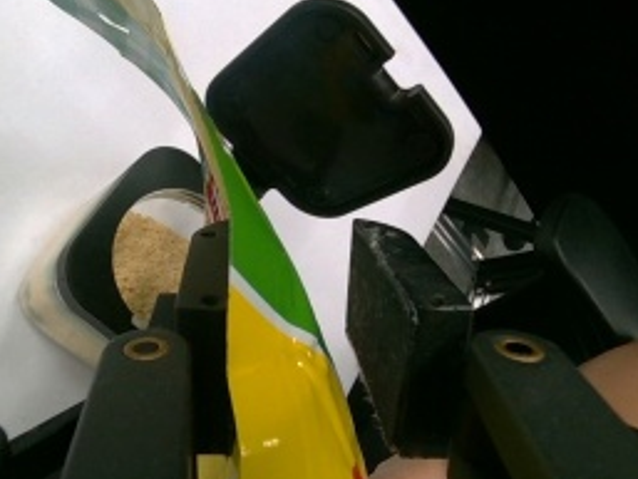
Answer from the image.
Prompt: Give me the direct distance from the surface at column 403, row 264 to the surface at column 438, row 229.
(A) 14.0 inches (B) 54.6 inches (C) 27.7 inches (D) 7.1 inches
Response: B

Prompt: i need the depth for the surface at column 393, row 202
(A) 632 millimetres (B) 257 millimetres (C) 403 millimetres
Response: C

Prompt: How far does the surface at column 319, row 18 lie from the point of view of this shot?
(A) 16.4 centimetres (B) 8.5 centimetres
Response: A

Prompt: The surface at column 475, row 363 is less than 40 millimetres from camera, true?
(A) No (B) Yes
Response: A

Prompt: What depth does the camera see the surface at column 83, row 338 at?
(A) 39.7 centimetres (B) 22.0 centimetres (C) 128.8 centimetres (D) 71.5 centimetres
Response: B

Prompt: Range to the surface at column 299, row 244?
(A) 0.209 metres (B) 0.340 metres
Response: B

